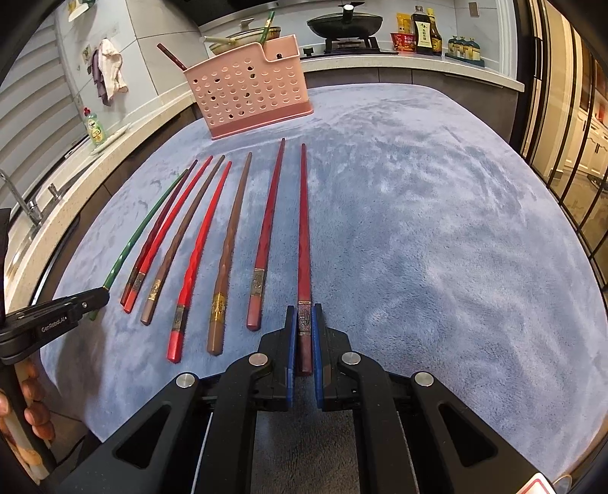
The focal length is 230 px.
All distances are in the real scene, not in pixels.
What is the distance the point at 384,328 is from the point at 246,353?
0.076m

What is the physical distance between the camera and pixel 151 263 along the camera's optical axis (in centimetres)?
18.7

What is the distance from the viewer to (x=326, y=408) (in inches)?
2.43

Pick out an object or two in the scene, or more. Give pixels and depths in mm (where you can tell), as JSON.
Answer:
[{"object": "black pan", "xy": [344, 22]}, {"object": "dark red chopstick", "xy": [304, 227], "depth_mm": 167}, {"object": "blue cloth", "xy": [436, 227], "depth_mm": 144}]

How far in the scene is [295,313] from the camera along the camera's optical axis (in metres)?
0.113

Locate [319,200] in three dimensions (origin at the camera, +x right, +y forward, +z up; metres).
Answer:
(0.011, 0.185, 0.044)

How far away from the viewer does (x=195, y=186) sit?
10.10 inches

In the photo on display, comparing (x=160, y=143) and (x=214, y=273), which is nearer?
(x=214, y=273)

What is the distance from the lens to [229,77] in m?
0.271

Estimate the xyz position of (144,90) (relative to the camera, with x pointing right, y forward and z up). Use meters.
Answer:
(-0.641, 0.599, 0.659)

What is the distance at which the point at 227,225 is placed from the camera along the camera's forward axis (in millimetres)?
193

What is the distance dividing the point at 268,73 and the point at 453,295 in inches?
14.33

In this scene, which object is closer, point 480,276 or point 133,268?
point 480,276

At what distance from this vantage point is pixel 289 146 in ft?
0.857

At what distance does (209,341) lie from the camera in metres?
0.124

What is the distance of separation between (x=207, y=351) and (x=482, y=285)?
0.554ft

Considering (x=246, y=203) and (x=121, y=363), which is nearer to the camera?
(x=121, y=363)

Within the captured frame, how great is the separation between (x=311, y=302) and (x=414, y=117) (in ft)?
0.987
